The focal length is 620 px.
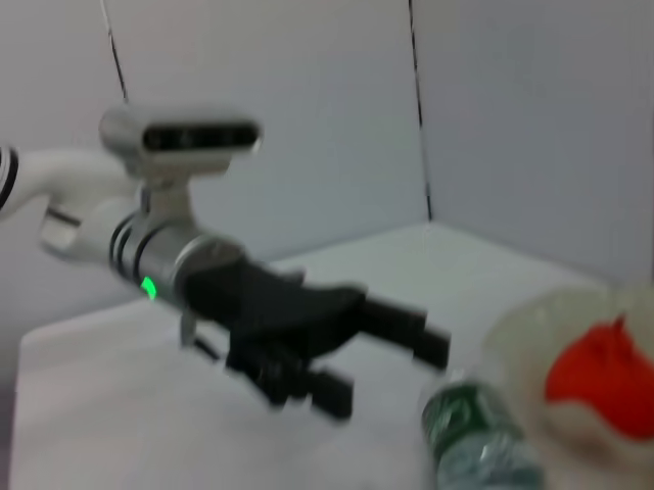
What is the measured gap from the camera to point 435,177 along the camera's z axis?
0.93 metres

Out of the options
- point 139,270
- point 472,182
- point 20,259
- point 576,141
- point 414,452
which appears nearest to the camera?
point 139,270

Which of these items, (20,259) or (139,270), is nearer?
(139,270)

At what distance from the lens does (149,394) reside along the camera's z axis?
22.78 inches

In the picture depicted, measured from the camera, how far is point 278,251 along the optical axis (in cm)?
90.1

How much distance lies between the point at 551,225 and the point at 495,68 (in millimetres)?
199

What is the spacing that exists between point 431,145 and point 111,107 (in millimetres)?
444

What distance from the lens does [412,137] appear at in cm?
92.8

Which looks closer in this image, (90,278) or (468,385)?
(468,385)

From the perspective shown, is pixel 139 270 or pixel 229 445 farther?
pixel 229 445

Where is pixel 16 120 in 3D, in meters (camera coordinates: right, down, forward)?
(-0.371, -0.147, 0.732)

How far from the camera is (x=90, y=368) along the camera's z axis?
64.5 cm

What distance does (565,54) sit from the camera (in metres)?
0.64

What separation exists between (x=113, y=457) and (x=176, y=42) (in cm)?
50.7

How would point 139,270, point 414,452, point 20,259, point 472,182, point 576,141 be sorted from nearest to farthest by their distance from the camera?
1. point 139,270
2. point 414,452
3. point 576,141
4. point 20,259
5. point 472,182

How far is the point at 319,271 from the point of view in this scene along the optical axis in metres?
0.82

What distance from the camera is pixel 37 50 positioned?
72.1 cm

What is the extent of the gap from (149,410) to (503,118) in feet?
1.70

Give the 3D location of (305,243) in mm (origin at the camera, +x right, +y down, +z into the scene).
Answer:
(-42, -5, 911)

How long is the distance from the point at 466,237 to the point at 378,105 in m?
0.23

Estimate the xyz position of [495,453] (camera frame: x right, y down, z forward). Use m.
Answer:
(0.091, 0.116, 0.350)

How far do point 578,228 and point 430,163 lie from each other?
29.2cm

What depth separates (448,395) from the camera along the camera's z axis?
40.6 cm
